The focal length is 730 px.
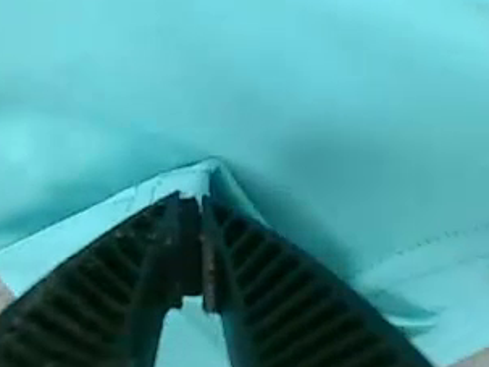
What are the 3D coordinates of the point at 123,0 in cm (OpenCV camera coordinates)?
(-2.2, -3.3, 13.1)

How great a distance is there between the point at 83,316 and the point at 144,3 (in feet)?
0.194

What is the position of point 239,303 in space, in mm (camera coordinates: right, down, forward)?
(-1, 17, 105)

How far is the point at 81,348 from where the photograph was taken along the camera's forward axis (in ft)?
0.313

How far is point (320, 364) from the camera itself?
0.309 feet

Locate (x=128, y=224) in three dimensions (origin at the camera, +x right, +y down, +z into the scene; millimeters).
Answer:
(-19, 6, 120)

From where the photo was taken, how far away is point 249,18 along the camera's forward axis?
13.1 centimetres

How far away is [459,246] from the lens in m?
0.158

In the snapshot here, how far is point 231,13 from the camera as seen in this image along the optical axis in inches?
5.16

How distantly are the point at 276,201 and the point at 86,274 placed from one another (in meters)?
0.056

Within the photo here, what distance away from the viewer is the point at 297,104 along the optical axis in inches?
5.55

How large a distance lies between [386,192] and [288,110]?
0.093 feet

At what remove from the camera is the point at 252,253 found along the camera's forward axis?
0.116 m

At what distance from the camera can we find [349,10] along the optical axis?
129 millimetres

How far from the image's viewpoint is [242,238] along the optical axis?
0.119 m
